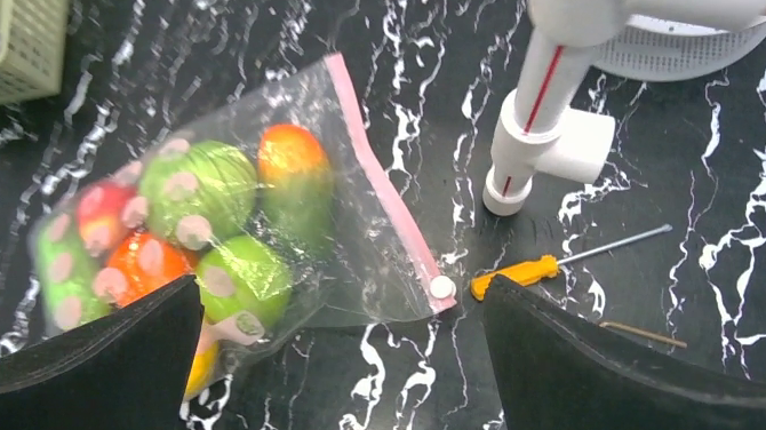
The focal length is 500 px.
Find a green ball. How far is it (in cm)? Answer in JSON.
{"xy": [244, 273], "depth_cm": 36.5}
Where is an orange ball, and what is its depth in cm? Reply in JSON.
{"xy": [145, 262], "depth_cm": 36.1}
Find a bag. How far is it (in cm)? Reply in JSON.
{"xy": [256, 205], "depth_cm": 39.3}
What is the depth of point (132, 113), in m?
0.52
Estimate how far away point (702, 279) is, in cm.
37.7
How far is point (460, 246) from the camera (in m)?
0.42
